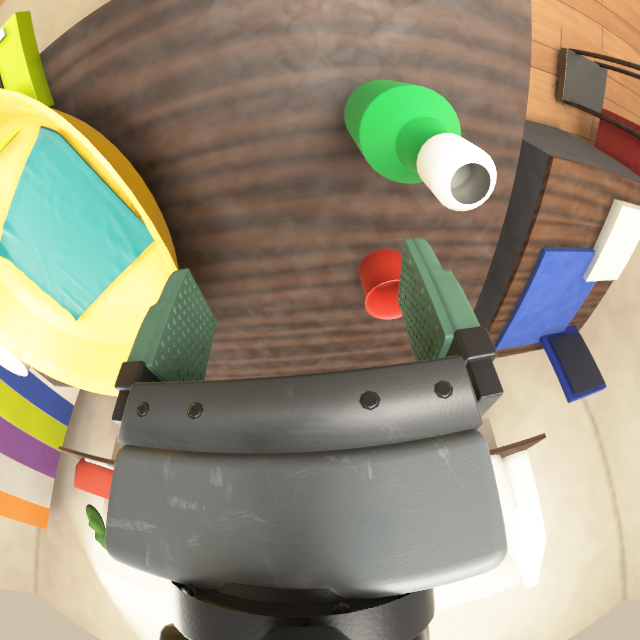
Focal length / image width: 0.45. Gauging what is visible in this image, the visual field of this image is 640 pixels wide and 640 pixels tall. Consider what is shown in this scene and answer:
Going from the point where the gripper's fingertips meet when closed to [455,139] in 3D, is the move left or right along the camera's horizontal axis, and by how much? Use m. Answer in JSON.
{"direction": "right", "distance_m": 0.084}

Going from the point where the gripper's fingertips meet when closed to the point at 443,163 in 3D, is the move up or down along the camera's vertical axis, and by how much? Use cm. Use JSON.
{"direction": "up", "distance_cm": 6.2}

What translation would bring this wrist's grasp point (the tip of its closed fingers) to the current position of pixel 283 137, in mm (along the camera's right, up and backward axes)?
(-38, 225, -193)

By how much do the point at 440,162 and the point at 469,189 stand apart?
0.133 ft

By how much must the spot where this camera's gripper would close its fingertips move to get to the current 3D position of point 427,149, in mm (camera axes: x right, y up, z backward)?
(71, 79, -3)

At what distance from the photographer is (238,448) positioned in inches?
2.28

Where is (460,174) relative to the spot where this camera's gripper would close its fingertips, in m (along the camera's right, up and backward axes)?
(0.099, 0.075, -0.019)

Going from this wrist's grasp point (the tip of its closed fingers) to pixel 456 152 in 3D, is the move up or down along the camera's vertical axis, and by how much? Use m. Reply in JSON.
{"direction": "up", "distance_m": 0.067}

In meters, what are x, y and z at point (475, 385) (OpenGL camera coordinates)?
(0.042, -0.018, -0.068)

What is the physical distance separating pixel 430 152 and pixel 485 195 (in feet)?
0.132

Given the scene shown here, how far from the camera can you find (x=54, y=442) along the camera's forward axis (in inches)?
58.47

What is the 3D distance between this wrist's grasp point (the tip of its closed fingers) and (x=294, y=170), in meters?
0.302

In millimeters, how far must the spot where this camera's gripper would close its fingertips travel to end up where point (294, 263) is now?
371

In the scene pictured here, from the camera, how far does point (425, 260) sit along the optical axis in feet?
0.331

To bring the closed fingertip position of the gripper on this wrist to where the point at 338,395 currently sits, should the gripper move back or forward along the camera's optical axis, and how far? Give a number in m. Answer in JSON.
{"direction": "back", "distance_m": 0.066}

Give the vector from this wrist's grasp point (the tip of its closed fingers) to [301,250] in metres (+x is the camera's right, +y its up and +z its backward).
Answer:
(-0.021, 0.100, -0.340)

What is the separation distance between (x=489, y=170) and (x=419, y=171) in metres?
0.044

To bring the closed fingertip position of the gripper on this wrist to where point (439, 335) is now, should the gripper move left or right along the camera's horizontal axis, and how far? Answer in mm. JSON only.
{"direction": "right", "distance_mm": 48}

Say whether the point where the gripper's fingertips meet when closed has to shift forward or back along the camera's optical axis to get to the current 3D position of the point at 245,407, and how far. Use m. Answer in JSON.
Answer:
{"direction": "back", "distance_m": 0.065}

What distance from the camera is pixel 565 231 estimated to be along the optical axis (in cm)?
56.7
